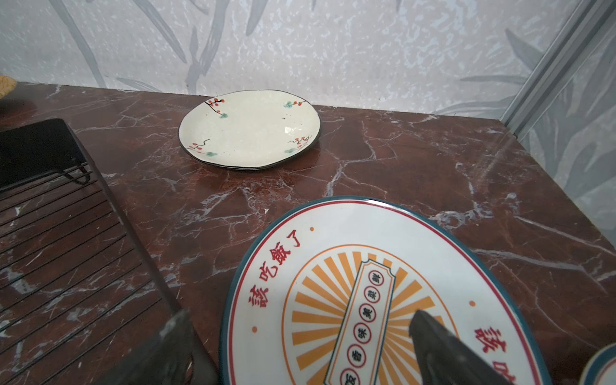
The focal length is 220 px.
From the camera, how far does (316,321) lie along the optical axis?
164 mm

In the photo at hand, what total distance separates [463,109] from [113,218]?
1.811 ft

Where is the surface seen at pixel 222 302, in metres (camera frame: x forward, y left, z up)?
(0.174, 0.069, -0.082)

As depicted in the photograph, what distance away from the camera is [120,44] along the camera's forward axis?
1.325 feet

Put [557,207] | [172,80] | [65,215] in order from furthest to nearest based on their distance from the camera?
[172,80] → [557,207] → [65,215]

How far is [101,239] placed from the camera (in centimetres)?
20.3

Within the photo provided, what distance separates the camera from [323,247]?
206 mm

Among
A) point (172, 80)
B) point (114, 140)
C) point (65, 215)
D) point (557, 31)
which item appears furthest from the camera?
point (172, 80)

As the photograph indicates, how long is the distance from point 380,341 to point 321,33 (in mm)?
402

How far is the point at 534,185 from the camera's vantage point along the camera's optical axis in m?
0.281

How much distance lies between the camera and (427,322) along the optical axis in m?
0.085

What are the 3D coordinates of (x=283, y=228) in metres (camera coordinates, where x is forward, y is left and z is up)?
(0.200, 0.023, -0.030)

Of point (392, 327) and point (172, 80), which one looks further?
point (172, 80)

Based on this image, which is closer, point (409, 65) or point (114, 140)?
point (114, 140)

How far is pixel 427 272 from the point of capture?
0.191m

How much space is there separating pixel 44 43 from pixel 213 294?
0.620m

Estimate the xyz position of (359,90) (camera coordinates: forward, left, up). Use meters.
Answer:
(0.416, -0.095, 0.178)

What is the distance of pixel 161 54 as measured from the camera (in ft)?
1.343

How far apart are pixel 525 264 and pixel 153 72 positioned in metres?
0.627

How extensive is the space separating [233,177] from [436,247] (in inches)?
8.85

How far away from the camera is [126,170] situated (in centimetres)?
26.7

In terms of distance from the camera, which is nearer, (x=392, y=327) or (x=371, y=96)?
(x=392, y=327)

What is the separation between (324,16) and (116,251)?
0.402m
